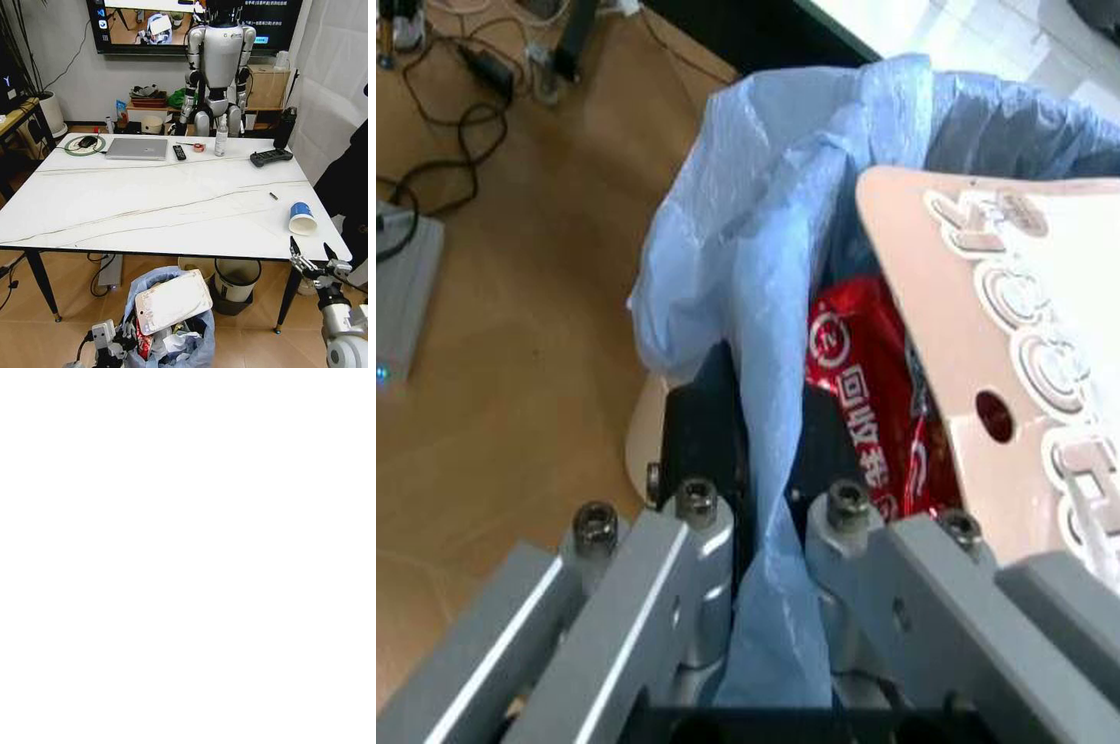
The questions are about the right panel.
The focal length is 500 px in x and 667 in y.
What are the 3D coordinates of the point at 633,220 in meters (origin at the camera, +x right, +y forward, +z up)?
(-0.278, 1.200, 0.272)

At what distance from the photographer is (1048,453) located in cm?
10.0

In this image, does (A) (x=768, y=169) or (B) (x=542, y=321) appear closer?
(A) (x=768, y=169)

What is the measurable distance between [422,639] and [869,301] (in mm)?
760

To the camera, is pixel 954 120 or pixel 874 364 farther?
pixel 954 120

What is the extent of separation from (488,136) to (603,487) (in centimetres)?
66.0

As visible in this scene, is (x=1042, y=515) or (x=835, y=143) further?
(x=835, y=143)

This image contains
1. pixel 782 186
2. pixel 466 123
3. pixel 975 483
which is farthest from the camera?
pixel 466 123

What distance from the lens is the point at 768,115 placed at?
15.2cm

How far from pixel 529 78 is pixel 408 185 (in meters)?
0.413

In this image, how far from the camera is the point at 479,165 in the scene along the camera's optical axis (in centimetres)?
102.6

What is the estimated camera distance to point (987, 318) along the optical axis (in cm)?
10.9

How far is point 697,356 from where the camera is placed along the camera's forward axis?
14.4 centimetres

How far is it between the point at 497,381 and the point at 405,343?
5.95 inches

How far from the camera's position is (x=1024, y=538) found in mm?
94

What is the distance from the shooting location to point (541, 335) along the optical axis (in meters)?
0.943

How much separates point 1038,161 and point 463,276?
0.974 meters

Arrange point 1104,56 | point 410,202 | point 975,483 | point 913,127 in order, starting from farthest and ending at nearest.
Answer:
point 410,202 > point 1104,56 > point 913,127 > point 975,483

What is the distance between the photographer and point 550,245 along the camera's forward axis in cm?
103.8

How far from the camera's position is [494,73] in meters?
1.130

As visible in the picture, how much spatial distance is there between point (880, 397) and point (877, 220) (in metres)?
0.031

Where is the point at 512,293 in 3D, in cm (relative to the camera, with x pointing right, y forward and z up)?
(-46.0, 94.5, 11.4)

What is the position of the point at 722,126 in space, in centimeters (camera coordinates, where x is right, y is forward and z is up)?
(-0.8, 15.6, 5.7)
